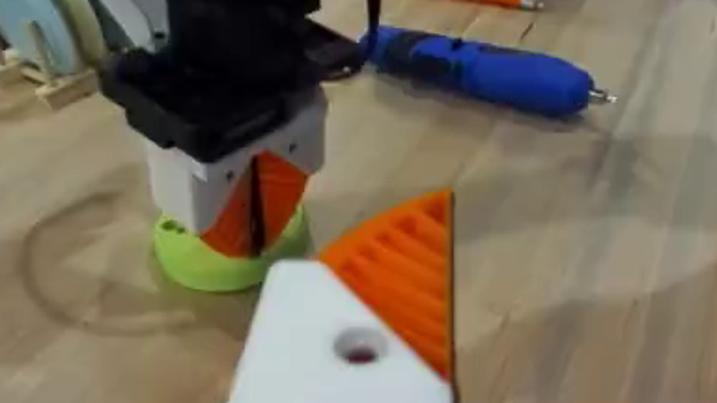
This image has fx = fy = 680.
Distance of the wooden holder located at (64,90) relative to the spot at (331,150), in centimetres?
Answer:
23.0 centimeters
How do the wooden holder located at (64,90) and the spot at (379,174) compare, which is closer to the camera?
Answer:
The spot at (379,174)
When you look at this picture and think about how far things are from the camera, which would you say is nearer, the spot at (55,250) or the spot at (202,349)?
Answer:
The spot at (202,349)
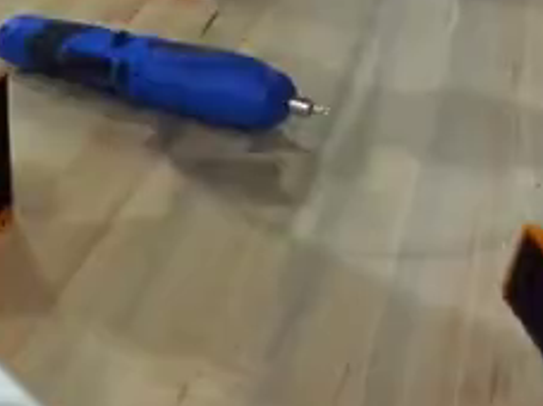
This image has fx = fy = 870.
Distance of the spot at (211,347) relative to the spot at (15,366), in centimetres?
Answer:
9.0 centimeters
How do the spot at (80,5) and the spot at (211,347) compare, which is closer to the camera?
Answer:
The spot at (211,347)
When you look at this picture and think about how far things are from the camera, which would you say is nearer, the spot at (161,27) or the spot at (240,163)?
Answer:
The spot at (240,163)
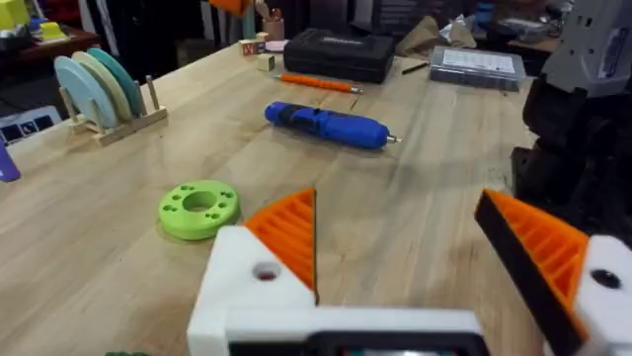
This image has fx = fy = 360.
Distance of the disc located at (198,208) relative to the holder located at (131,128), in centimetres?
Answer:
23.9 centimeters
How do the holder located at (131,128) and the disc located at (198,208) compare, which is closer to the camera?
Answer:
The disc
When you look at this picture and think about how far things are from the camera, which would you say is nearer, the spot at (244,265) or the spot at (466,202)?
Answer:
The spot at (244,265)
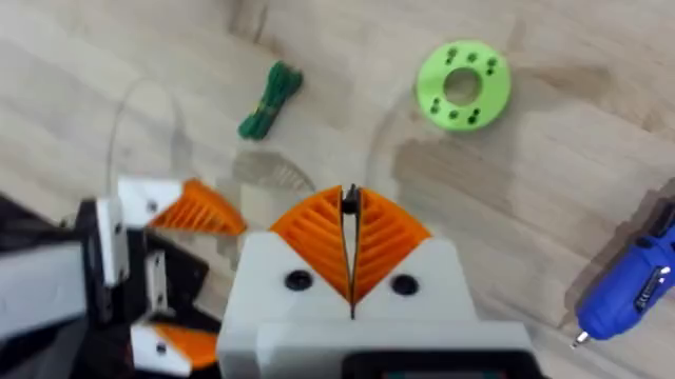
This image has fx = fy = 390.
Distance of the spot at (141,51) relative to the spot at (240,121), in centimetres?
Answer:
15.2 centimeters
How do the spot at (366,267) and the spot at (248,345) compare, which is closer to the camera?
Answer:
The spot at (248,345)
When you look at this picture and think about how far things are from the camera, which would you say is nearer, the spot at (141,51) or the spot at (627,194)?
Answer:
The spot at (627,194)
